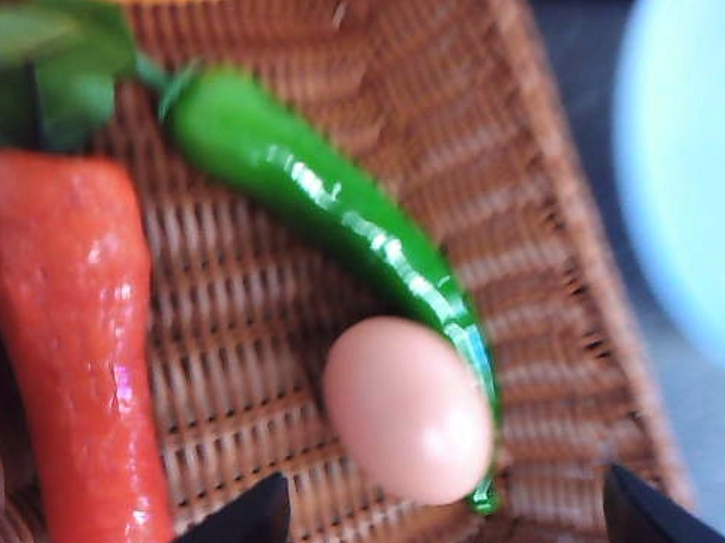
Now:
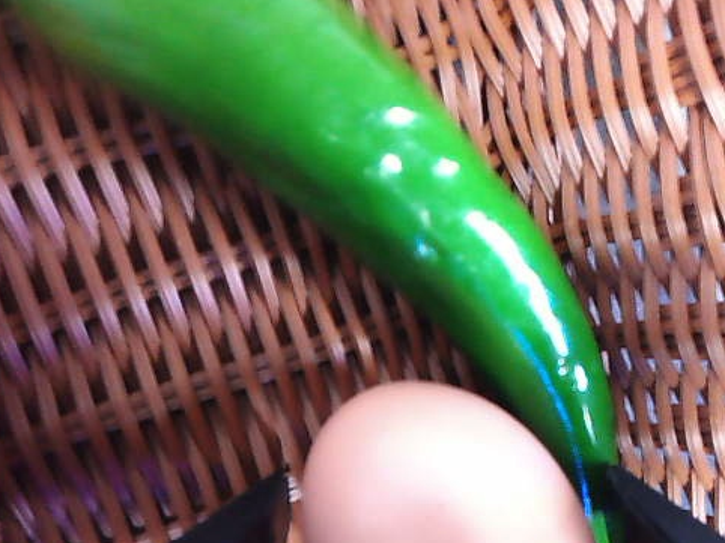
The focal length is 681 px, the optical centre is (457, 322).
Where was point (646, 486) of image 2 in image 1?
on the gripper
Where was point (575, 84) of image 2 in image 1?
[457, 180]
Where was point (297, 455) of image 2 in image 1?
[302, 380]
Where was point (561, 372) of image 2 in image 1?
[458, 318]
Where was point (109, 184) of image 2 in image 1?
[208, 215]
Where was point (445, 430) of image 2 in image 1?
[404, 335]
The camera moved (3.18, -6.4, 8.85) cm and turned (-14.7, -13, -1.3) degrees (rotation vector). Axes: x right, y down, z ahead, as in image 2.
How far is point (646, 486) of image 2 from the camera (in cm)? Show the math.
In image 1: it moves with the camera, so can't triangulate
Depth by eye ≈ 11.6 cm
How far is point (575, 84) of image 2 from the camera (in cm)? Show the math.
In image 1: (457, 180)
Lens distortion: small
With the camera's turn undone = (457, 180) rotated by (14.7, 13, 1.3) degrees = (629, -23)
Shift in y = -23 − 84 = -107 px
Pixels from centre = -23 − 322 = -345 px
Depth = (focal length × move down − pixels from centre × move ahead) ÷ shift = (681 × (-6.4) − (-345) × 8.85) ÷ (-107) = (-4358.4 − (-3053.25)) ÷ (-107) = -1305.15 ÷ (-107) = 12.2 cm
